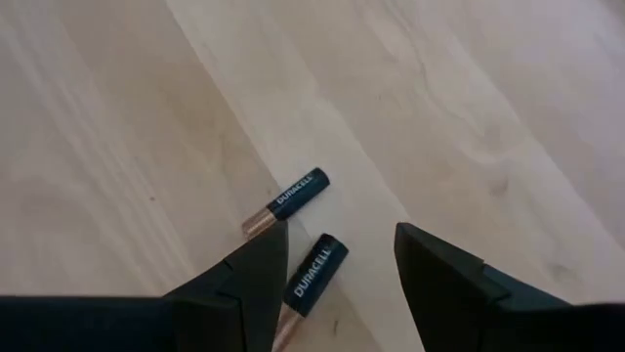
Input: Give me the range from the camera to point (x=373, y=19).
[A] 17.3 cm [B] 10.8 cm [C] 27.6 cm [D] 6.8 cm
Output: A
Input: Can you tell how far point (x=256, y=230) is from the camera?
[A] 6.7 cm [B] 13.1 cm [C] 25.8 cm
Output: B
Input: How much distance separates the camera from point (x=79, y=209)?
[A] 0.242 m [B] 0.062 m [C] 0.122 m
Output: C
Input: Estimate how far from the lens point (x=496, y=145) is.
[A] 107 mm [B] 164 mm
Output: B
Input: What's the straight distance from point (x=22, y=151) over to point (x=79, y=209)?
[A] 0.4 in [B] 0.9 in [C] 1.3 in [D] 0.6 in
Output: C
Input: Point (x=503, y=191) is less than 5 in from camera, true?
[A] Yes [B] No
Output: B
